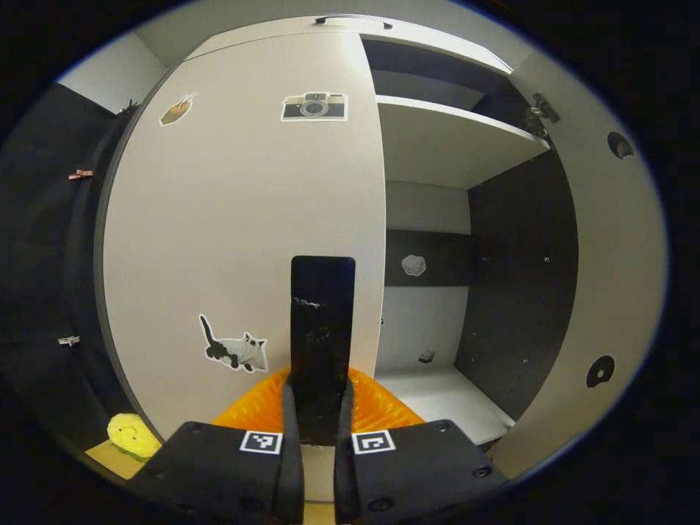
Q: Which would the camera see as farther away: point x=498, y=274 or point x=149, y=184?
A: point x=498, y=274
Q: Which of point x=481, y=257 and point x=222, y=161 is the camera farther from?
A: point x=481, y=257
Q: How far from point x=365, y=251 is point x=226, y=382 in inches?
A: 6.1 inches
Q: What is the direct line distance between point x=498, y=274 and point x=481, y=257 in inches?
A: 2.5 inches
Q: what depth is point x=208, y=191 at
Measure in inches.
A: 5.4 inches
